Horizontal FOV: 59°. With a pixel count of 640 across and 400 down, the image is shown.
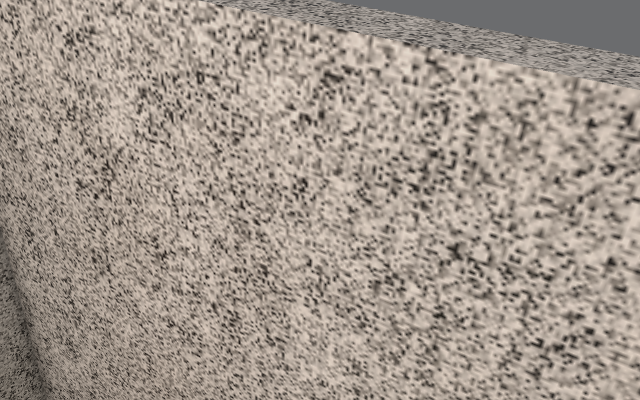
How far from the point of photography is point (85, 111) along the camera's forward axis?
880 mm

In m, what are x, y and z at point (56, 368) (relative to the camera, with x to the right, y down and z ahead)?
(-0.620, 0.397, 1.342)

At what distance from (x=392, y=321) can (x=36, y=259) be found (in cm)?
80.0

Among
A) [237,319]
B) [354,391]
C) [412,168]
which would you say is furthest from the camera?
[237,319]

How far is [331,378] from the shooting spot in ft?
2.771

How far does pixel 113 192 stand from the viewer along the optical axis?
0.931 m

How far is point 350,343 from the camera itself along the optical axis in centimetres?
79.2

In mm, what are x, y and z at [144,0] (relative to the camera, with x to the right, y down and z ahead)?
(-223, -253, 724)

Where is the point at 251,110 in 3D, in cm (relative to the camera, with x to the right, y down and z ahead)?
(-8.5, -11.1, 70.9)

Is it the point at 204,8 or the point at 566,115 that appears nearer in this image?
the point at 566,115

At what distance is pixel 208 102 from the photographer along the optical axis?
74.0 centimetres

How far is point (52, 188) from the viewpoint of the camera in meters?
1.021

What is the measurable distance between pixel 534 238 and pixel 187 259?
1.765 feet

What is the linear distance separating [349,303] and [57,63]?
0.568 meters

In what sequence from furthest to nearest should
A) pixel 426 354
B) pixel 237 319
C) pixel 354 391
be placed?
pixel 237 319, pixel 354 391, pixel 426 354

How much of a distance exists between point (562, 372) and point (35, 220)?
0.955 m

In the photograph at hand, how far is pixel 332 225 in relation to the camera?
71.9 centimetres

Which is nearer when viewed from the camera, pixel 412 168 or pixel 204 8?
pixel 412 168

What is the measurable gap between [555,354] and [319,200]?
0.323 meters

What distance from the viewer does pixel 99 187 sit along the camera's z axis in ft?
3.102

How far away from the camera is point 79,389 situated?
1.324 meters

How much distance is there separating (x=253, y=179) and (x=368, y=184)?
0.172 meters
